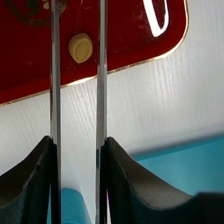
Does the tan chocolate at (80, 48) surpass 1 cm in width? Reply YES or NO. YES.
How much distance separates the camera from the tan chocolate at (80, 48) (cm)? Around 25.1 cm.
